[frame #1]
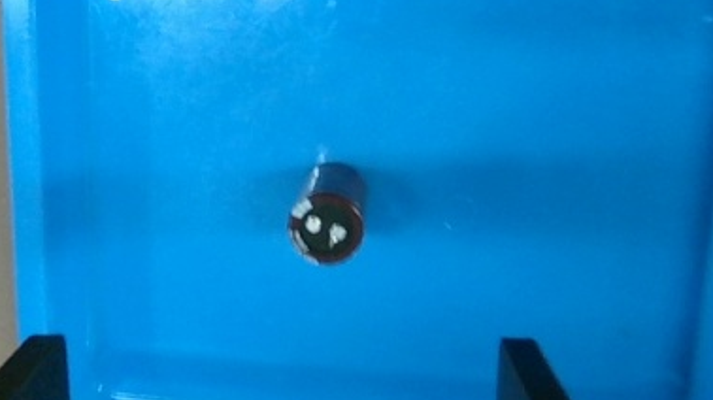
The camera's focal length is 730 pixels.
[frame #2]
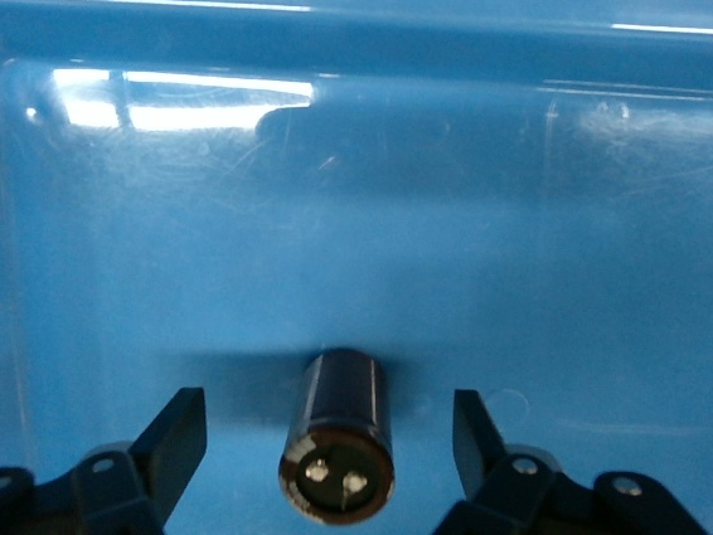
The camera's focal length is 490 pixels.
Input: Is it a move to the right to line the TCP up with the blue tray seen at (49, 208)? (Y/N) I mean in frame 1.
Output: N.
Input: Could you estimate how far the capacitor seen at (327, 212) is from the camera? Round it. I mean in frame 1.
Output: 28 cm, roughly.
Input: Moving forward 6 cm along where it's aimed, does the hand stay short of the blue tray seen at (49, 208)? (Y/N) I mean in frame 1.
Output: Y.
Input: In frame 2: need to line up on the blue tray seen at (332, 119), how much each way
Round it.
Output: Needs 0 cm to the right and 10 cm up to point at the blue tray seen at (332, 119).
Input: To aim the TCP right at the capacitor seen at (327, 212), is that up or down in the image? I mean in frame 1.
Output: Up from the camera's view.
